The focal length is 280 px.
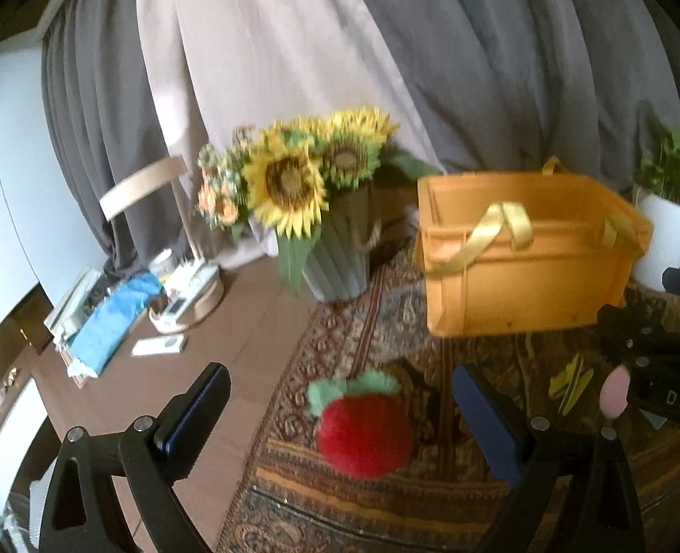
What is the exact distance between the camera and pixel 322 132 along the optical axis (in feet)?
0.947

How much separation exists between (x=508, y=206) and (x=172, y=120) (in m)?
0.630

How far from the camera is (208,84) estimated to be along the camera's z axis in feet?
1.305

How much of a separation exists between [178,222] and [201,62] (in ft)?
1.415

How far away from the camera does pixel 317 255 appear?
1.234ft

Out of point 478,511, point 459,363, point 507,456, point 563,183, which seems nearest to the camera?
point 507,456

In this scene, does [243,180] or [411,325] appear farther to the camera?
[411,325]

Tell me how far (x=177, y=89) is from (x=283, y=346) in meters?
0.559

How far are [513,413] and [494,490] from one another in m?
0.174

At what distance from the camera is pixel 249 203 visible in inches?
10.87

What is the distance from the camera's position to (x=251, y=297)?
0.511m

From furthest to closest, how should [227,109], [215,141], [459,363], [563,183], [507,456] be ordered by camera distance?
[215,141]
[227,109]
[563,183]
[459,363]
[507,456]

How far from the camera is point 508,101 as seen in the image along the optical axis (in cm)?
32.0

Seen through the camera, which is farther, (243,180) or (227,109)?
(227,109)

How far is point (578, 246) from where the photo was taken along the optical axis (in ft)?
0.678

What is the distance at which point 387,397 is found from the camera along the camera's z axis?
215mm

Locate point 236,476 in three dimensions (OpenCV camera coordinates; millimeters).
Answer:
(-105, 200, 219)

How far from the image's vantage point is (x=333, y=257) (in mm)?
379

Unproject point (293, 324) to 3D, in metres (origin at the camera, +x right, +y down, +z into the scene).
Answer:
(-0.069, 0.071, 0.413)

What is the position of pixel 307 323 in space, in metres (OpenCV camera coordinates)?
(-0.046, 0.068, 0.403)

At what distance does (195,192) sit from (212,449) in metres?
0.537

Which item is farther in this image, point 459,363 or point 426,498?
point 459,363

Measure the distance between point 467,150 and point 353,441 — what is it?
1.603 feet
